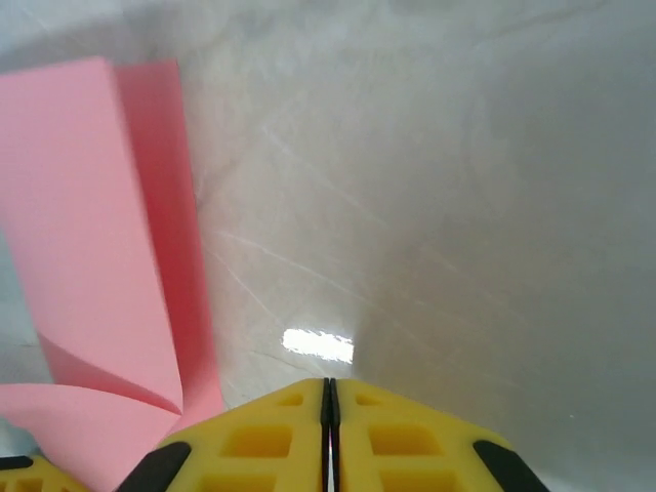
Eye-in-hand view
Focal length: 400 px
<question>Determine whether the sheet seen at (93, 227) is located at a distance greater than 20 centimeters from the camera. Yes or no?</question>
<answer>no</answer>
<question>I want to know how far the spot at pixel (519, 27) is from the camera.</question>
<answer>6.3 centimeters</answer>
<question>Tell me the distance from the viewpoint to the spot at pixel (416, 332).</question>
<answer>8.7 centimeters</answer>
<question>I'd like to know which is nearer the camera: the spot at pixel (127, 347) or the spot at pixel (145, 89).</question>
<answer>the spot at pixel (145, 89)</answer>
